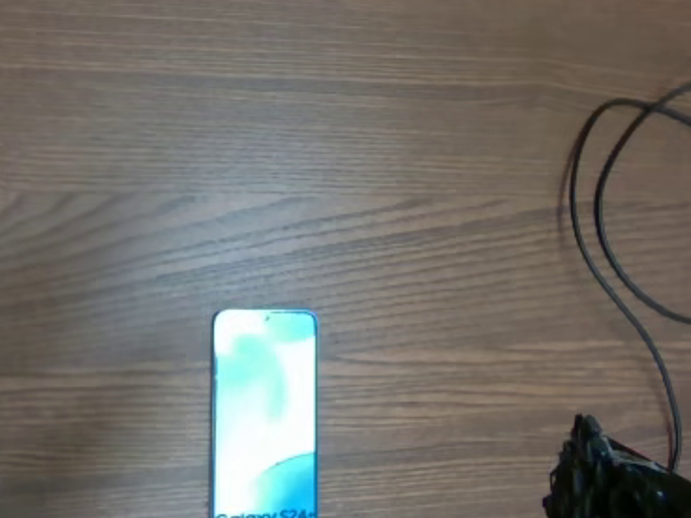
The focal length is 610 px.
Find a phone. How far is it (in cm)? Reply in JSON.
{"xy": [265, 338], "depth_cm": 43.9}
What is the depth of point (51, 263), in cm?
41.8
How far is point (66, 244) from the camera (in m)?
0.421
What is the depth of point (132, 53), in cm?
44.8
